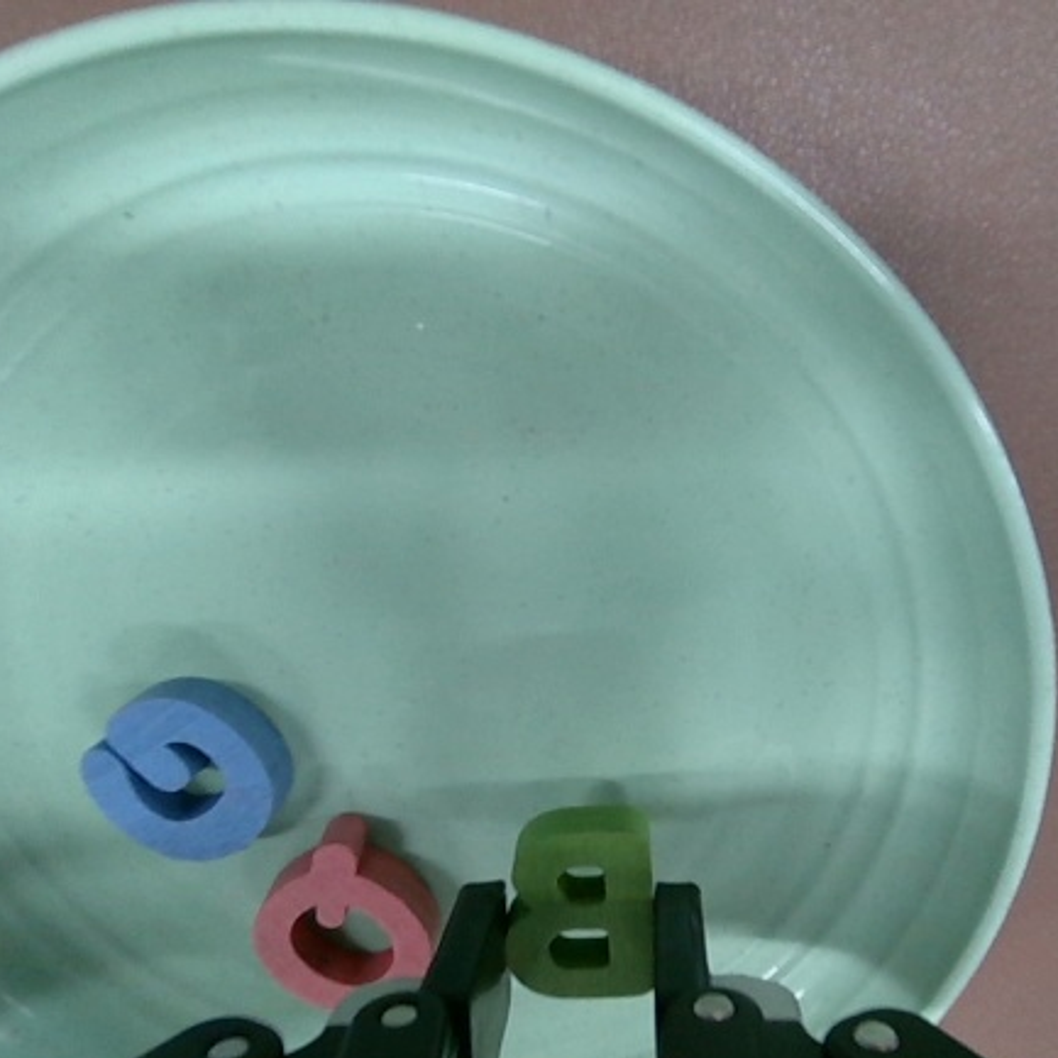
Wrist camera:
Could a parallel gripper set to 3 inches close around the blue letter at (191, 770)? Yep
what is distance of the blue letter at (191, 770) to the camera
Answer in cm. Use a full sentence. The camera sees the blue letter at (191, 770) at a depth of 15.8 centimetres.
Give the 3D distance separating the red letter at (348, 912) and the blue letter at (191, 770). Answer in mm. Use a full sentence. distance from the red letter at (348, 912) to the blue letter at (191, 770) is roughly 40 millimetres
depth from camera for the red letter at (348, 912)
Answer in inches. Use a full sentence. From the viewpoint of this photo, the red letter at (348, 912) is 6.9 inches away.
